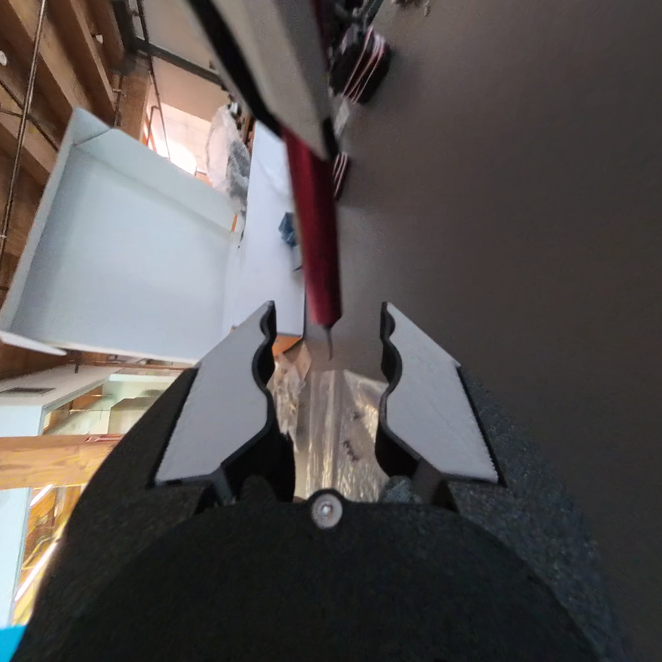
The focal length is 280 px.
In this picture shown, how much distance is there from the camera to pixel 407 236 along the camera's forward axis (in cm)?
18.8

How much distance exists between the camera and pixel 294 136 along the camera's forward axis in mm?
102

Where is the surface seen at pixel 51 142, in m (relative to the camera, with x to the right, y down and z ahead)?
(-4.429, -2.986, 4.401)

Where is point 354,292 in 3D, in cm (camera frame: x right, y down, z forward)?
(2.1, -3.4, 24.7)

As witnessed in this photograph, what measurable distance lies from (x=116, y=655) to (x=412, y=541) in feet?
0.146

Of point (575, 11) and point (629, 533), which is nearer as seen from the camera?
point (629, 533)

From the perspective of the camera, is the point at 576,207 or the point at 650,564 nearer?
the point at 650,564

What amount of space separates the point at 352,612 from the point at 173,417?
0.193 ft

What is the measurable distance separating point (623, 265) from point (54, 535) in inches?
208.49

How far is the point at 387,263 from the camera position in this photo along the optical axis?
20.6 centimetres

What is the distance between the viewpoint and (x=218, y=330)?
576 millimetres

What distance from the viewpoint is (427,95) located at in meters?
0.188

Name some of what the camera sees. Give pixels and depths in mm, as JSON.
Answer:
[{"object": "screwdriver", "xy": [317, 236], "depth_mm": 123}]

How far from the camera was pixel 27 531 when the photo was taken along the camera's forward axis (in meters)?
3.078

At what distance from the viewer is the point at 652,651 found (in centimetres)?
7.3

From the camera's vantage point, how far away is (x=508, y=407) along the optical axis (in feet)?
0.375

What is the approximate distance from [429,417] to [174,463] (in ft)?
0.208
